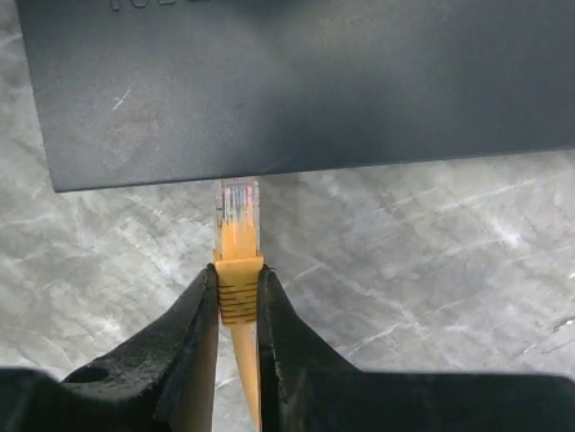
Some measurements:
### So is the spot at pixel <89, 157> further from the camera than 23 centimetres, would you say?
No

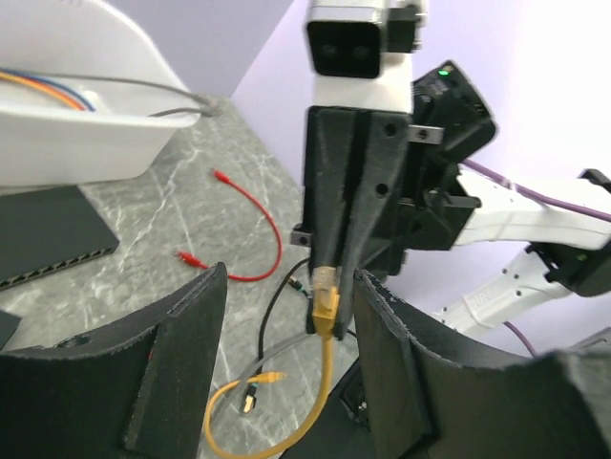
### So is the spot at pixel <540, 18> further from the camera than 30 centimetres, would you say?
Yes

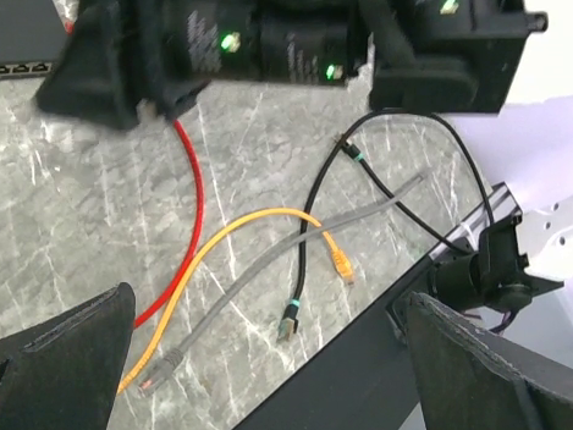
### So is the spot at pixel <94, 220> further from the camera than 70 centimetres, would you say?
No

